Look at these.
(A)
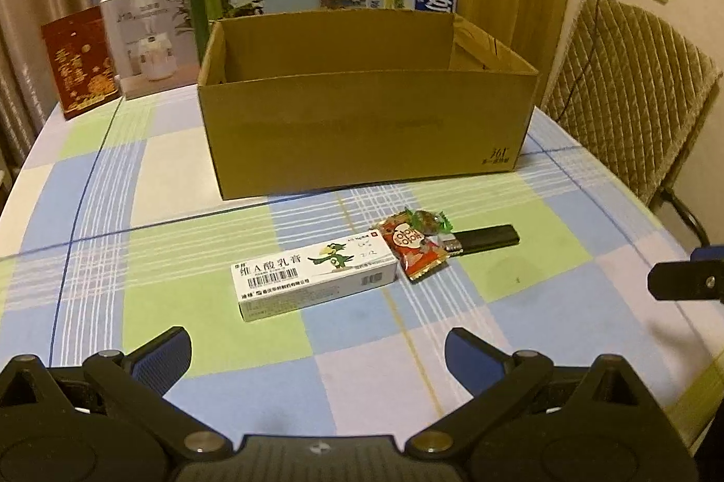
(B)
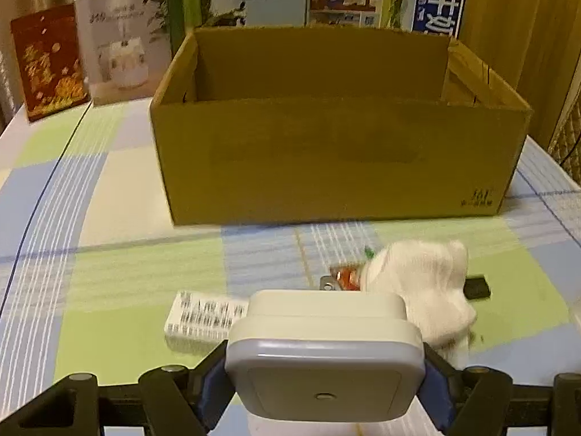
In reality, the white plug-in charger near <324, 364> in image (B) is 0.057m wide.
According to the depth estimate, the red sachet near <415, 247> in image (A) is 0.323m from the camera.
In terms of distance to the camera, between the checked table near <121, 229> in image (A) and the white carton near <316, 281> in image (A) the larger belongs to the checked table.
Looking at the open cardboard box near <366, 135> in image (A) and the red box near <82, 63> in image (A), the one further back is the red box.
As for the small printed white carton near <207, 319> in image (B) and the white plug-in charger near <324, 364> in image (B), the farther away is the small printed white carton.
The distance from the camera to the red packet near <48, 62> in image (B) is 0.484m.
